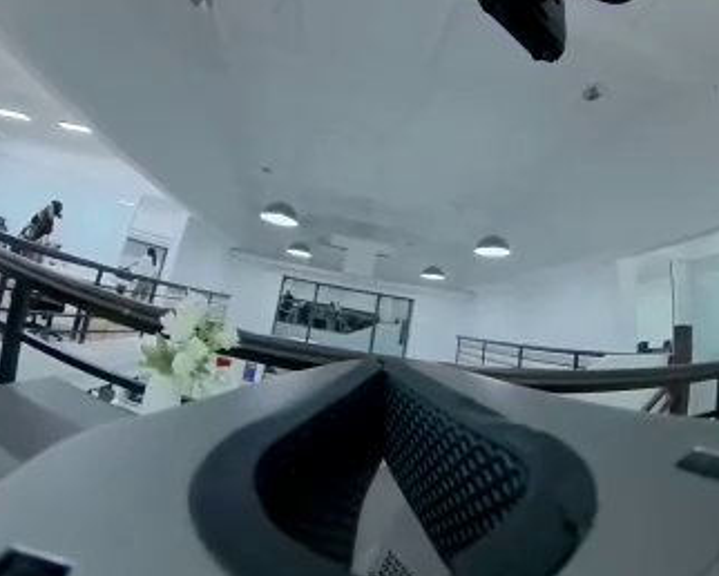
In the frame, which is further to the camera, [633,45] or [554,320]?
[554,320]

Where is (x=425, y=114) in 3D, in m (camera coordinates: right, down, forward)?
(0.735, -1.908, 3.361)

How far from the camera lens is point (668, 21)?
4.782ft

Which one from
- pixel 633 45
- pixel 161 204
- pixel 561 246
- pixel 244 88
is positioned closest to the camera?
pixel 633 45

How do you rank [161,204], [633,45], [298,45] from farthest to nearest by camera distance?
[161,204]
[298,45]
[633,45]

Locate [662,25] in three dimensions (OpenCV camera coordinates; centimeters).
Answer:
(244.7, -191.1, 152.4)

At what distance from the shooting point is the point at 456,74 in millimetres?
2687

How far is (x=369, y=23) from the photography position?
7.442 feet

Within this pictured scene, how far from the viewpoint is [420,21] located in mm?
2157

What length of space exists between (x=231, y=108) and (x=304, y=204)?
110.17 inches

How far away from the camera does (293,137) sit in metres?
4.213

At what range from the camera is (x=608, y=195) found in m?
3.360

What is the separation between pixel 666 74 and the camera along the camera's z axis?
1.965 m

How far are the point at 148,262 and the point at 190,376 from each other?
18.427ft

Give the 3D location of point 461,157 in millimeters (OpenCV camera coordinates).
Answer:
(1346, -1680, 4065)

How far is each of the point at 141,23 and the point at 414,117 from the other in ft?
9.716

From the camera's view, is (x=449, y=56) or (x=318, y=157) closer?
(x=449, y=56)

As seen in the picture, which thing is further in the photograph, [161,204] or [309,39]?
[161,204]

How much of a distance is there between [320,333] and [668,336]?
20.055ft

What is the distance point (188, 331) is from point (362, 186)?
5026mm

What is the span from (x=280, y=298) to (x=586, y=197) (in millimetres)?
5854

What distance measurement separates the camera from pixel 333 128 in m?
3.898

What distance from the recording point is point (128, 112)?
268.4 cm
